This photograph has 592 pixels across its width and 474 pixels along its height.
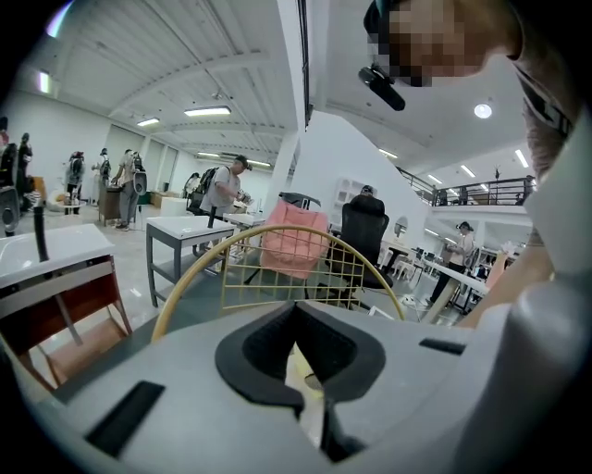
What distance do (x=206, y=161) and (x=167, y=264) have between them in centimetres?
616.6

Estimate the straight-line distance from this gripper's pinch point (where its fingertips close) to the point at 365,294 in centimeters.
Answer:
184.6

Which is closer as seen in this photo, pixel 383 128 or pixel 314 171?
pixel 314 171

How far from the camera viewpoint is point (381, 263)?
3158mm

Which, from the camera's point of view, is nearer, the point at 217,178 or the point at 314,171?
the point at 217,178

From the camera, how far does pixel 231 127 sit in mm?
2940

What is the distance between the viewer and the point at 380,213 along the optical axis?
1.34 m

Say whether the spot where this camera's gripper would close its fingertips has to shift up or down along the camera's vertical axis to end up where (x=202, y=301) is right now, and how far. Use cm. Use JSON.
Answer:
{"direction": "down", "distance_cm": 46.7}

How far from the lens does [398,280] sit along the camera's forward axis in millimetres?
2627

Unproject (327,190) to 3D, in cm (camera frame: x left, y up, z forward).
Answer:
(-83.1, 109.3, 335.8)

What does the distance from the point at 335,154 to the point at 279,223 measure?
113.82 inches

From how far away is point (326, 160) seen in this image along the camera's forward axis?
3.30 metres

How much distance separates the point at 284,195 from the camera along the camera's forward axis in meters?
2.18

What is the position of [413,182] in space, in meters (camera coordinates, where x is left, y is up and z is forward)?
(-5.282, 2.277, 4.918)

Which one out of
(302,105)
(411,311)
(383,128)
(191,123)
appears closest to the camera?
(411,311)

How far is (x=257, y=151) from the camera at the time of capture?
4692 mm

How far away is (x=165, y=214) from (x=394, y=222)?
655.2cm

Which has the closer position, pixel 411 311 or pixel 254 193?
pixel 411 311

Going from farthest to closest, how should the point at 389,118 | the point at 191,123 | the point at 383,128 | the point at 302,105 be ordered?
the point at 383,128 > the point at 389,118 > the point at 191,123 > the point at 302,105

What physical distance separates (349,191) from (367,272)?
2.65 m

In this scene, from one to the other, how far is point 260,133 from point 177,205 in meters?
2.98

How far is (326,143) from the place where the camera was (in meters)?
3.27

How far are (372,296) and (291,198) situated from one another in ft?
6.00

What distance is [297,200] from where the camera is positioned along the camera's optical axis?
2.17m

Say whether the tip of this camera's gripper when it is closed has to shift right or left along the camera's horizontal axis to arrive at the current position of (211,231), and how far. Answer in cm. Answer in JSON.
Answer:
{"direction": "left", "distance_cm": 65.5}

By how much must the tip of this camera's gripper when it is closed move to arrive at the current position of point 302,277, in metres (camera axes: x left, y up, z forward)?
(-0.065, -0.340, 1.111)

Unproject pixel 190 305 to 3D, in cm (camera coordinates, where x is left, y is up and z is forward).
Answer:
(75.4, -52.2, 79.8)
